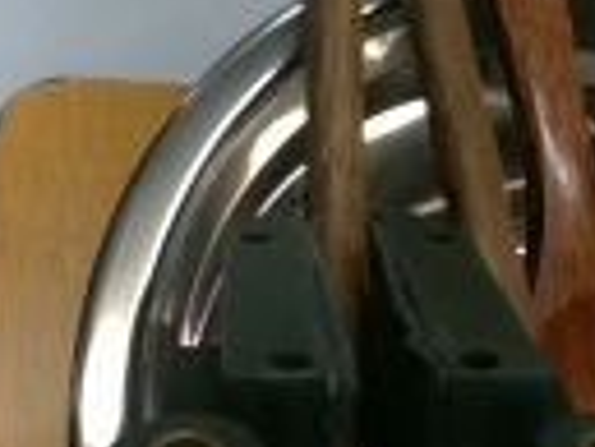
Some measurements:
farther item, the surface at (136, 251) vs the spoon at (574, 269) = spoon at (574, 269)
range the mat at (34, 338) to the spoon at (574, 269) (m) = 0.081
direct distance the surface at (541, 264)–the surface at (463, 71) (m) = 0.041
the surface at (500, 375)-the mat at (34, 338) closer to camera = surface at (500, 375)
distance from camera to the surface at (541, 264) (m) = 0.136
